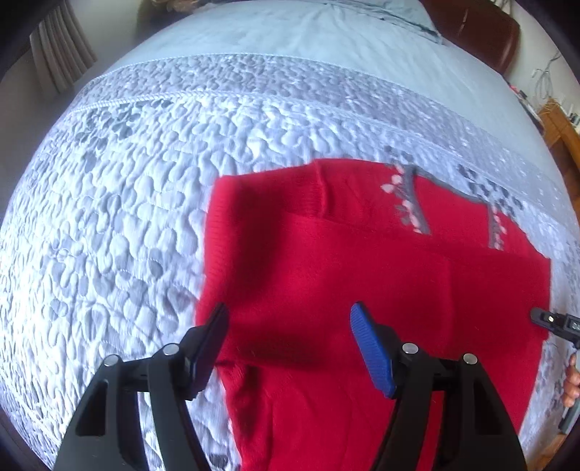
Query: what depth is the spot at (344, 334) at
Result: ~14.7 centimetres.
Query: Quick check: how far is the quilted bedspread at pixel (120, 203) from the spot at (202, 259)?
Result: ~11.2 centimetres.
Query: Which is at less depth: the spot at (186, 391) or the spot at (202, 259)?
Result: The spot at (186, 391).
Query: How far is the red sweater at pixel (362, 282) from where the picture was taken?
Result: ~16.1 centimetres.
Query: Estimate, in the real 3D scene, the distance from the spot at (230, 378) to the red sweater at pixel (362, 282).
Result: ~12.0 centimetres.
